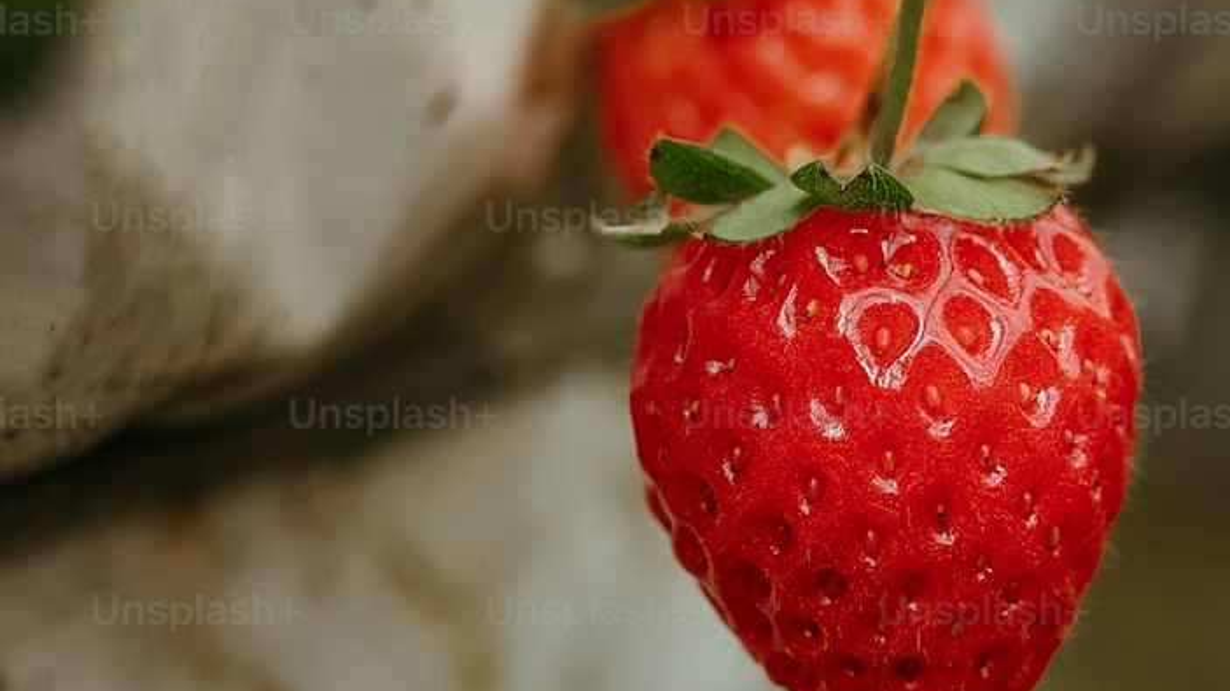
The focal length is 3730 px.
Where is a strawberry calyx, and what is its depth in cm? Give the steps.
Pixel: (814, 186)
Edge pixels: (599, 212), (1092, 160)
Span in the image = √((1092 - 599)² + (212 - 160)²) = 496 px
Actual span ≈ 3.3 cm
Distance from the camera = focal length · actual span / span in the image = 3730 · 3.3 / 496 = 24.8 cm
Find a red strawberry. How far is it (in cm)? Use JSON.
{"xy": [889, 462], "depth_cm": 23.9}
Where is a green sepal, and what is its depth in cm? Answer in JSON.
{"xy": [982, 195], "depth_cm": 24.6}
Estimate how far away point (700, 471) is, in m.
0.246
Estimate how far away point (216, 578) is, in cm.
34.4
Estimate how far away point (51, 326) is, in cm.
27.0
